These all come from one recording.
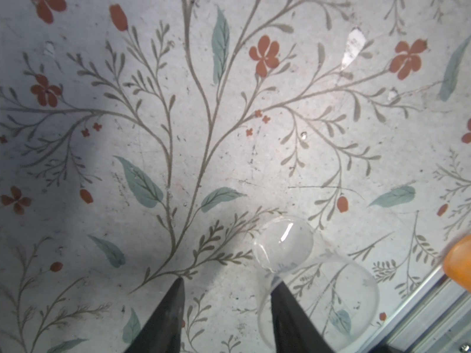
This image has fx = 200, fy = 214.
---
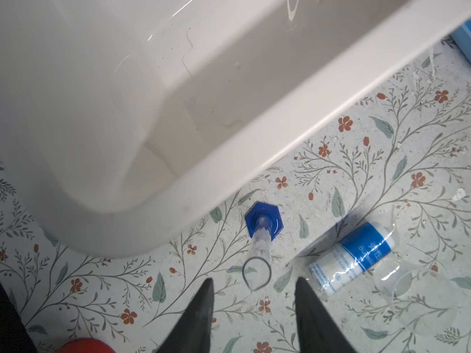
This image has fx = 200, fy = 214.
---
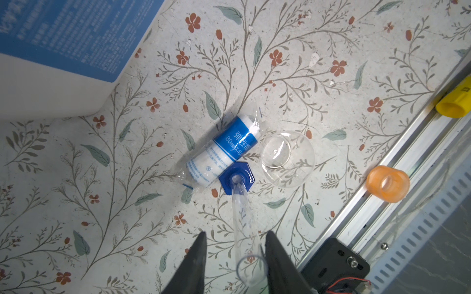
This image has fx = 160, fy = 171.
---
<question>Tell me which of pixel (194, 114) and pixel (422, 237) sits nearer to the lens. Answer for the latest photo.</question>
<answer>The nearer to the camera, of pixel (194, 114) and pixel (422, 237), is pixel (194, 114).</answer>
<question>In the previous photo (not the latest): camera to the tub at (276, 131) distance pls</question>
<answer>The tub at (276, 131) lies at roughly 2.2 in from the camera.</answer>
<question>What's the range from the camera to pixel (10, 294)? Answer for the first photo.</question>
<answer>The camera depth at pixel (10, 294) is 4.6 in.</answer>
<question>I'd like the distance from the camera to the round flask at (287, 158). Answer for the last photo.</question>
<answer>In camera coordinates, the round flask at (287, 158) has a depth of 8.0 in.</answer>
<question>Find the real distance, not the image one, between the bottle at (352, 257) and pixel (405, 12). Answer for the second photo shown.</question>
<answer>Between the bottle at (352, 257) and pixel (405, 12), the distance is 7.4 in.</answer>
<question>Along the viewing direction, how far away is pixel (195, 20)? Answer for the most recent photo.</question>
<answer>The depth of pixel (195, 20) is 7.0 in.</answer>
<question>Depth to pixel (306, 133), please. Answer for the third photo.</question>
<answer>Looking through the camera, pixel (306, 133) is about 7.9 in away.</answer>
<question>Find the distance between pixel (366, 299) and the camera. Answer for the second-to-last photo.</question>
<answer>The z-distance from the camera to pixel (366, 299) is 8.1 in.</answer>
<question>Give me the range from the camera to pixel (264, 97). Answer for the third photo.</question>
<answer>From the lens, pixel (264, 97) is about 7.6 in away.</answer>
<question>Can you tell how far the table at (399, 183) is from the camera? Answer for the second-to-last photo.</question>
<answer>From where the picture was taken, the table at (399, 183) is about 7.9 in away.</answer>
